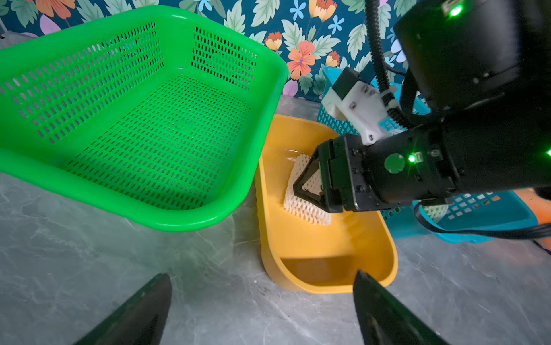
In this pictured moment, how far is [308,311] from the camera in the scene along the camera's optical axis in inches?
8.87

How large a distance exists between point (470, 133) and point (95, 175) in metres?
0.363

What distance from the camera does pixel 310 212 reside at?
0.980 ft

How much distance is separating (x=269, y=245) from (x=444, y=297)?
12.09 inches

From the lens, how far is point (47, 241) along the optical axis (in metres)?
0.192

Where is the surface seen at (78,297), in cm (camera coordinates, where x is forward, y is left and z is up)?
(17.5, 17.2, -10.6)

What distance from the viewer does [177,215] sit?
152mm

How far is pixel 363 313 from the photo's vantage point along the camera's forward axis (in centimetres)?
8.8

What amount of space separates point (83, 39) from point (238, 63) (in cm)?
23.7

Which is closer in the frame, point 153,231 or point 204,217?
point 204,217

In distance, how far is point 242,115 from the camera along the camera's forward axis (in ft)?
1.301

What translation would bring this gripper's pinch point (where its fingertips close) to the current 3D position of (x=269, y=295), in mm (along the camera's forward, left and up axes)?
(127, -3, -81)

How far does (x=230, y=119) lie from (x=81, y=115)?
0.217 metres

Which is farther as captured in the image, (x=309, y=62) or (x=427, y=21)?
(x=309, y=62)

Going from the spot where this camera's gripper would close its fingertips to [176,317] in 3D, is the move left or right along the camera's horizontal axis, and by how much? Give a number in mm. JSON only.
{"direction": "left", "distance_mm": 38}

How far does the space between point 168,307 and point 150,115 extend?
1.064 feet

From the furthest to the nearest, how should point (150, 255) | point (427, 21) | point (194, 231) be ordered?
point (194, 231) → point (150, 255) → point (427, 21)

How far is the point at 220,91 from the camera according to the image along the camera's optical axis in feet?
1.374

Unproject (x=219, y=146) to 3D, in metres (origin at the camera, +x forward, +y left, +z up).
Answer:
(0.329, 0.080, 0.043)

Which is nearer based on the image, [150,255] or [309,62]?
[150,255]

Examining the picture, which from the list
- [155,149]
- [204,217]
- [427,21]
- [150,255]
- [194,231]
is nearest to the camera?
[427,21]

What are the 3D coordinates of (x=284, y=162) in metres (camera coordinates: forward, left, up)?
(0.350, -0.032, 0.018)

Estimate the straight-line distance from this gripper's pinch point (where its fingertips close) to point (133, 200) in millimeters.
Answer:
117

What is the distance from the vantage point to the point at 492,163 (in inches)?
4.37

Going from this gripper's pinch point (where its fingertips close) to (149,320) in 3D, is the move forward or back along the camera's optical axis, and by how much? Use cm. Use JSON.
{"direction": "back", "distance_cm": 3.0}

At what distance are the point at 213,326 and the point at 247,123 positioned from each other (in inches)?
12.07

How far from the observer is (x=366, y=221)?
0.887ft
